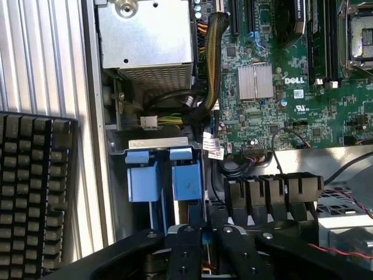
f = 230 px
The actual distance between the disk @ (186, 183) and the green Dell motherboard @ (279, 88) is close to 8.2 in.
Seen from the camera, the disk @ (186, 183) lies at a depth of 6.8 in.
The camera is separated from the green Dell motherboard @ (279, 88) by 12.1 in.
Pixel (198, 67) has a depth from the camera of 11.6 in.
Of pixel (109, 108) and pixel (334, 247), the more distant from the viewpoint is pixel (334, 247).
Measured point to point, pixel (334, 247) and pixel (72, 101) are 14.5 in apart.
Seen from the camera, of pixel (189, 205) and pixel (223, 39) the further one is pixel (223, 39).
In camera coordinates, pixel (105, 125) has a depth of 6.3 in.
